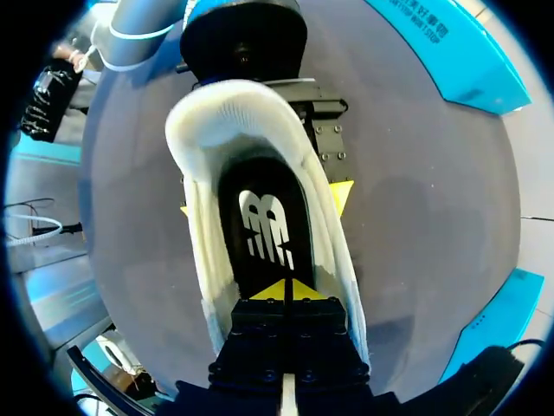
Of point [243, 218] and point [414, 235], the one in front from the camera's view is point [243, 218].
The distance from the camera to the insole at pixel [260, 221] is 5 inches.
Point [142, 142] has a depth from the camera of 6 inches.
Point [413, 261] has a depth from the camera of 6 inches.
